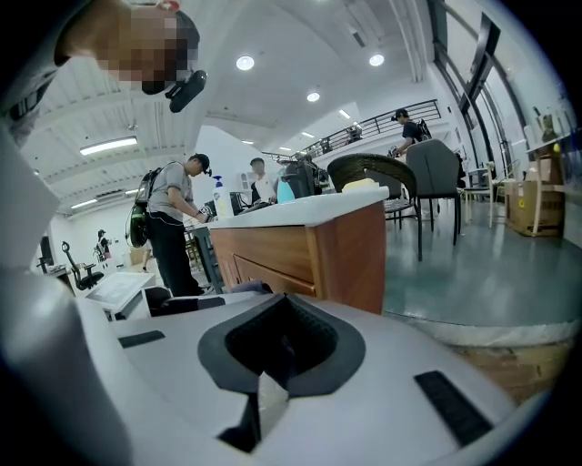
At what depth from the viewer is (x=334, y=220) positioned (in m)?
0.157

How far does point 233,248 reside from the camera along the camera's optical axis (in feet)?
1.150

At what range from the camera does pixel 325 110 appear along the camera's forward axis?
444.1 centimetres

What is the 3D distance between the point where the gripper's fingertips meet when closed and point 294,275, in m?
0.074

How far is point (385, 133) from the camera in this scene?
3.685 meters

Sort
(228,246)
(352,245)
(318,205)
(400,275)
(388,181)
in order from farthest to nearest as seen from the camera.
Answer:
(388,181) > (400,275) > (228,246) > (352,245) > (318,205)

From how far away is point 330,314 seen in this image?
0.071m

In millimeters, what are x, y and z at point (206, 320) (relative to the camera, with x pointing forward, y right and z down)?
(60, -44, 50)

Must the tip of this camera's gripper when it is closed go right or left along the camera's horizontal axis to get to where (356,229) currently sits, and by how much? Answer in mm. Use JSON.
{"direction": "right", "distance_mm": 115}

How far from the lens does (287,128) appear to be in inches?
202.62

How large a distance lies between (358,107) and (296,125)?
2609mm

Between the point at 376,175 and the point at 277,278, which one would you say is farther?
the point at 376,175

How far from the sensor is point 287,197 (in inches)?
24.50

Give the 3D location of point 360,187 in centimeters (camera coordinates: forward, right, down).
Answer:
(35.8, 20.9, -11.6)

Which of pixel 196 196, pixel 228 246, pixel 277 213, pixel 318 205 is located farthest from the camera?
pixel 196 196

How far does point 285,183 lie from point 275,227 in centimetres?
47.6

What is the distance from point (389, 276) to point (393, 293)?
169 mm

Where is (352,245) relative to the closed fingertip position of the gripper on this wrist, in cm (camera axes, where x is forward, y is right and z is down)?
(8.8, 10.5, -2.8)

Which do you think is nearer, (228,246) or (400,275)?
(228,246)

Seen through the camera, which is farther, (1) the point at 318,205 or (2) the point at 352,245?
(2) the point at 352,245

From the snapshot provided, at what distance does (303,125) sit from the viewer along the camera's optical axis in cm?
501.8

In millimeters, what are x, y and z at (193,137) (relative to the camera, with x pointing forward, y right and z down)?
(2363, -2091, -2009)

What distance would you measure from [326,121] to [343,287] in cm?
670.3

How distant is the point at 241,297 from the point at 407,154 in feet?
4.642

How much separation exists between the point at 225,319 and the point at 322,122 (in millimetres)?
6810

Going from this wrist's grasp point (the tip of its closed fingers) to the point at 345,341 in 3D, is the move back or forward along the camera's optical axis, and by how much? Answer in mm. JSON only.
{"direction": "back", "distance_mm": 59}

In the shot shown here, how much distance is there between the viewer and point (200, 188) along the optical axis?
10.056 feet
